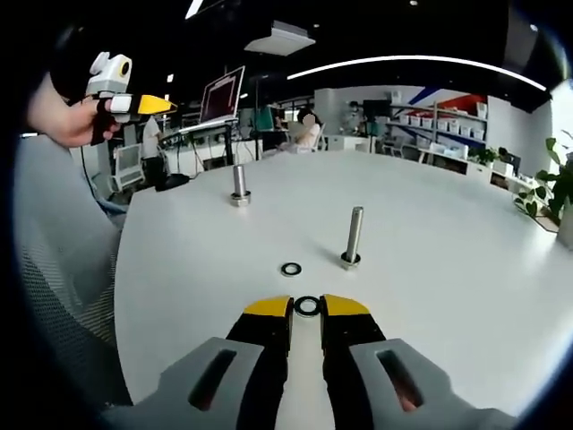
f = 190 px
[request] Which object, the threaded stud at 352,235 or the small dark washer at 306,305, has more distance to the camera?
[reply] The threaded stud.
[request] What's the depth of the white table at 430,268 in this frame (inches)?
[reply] 6.0 in.
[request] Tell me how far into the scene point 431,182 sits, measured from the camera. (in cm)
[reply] 46.8 cm.
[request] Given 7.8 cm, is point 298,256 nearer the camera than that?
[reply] No.
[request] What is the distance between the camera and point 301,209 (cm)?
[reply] 28.9 cm.
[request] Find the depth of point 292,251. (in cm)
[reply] 19.2 cm.
